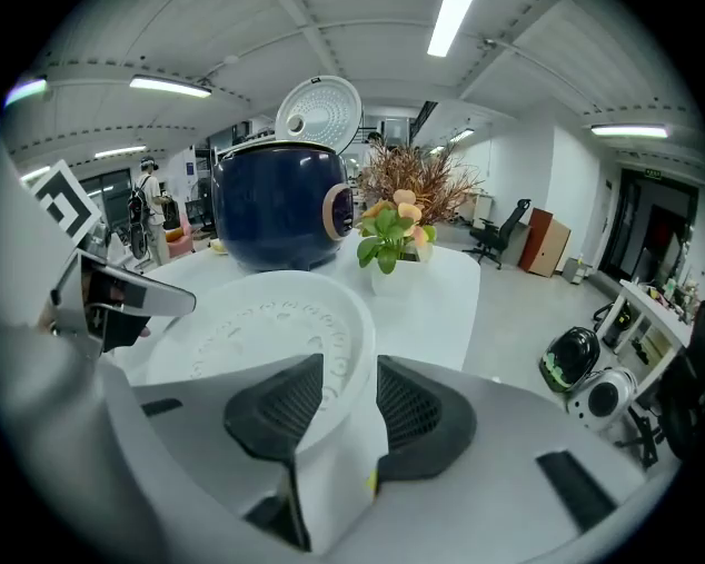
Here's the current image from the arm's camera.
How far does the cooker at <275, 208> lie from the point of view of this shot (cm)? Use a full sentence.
Measured from the camera, the cooker at <275, 208> is 21.1 centimetres away.
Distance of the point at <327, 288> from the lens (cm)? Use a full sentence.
The depth of the point at <327, 288> is 20.1 centimetres.
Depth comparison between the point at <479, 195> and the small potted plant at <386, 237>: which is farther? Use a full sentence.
Looking at the point at <479, 195> and the small potted plant at <386, 237>, the one further back is the point at <479, 195>.
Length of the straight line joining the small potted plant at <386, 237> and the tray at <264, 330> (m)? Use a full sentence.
A straight line from the small potted plant at <386, 237> to the tray at <264, 330> would be 0.187 metres long.
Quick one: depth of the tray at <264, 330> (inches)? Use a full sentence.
The z-distance from the camera to the tray at <264, 330> is 7.3 inches.
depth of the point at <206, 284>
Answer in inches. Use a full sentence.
Seen from the camera, the point at <206, 284> lies at a depth of 10.9 inches.
